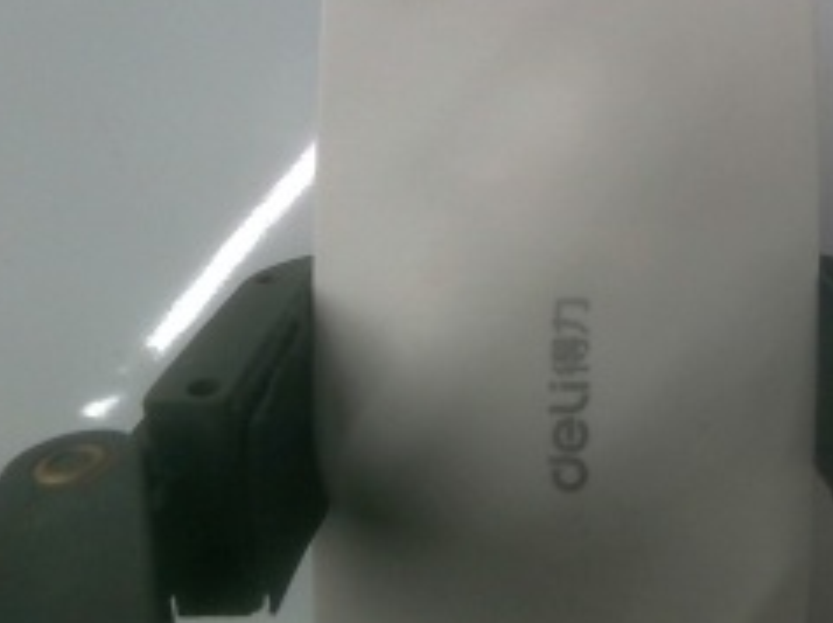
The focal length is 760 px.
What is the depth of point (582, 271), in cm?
9.0
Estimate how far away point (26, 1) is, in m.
0.120
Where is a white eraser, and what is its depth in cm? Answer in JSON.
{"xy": [565, 148], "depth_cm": 9.1}
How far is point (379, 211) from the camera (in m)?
0.090
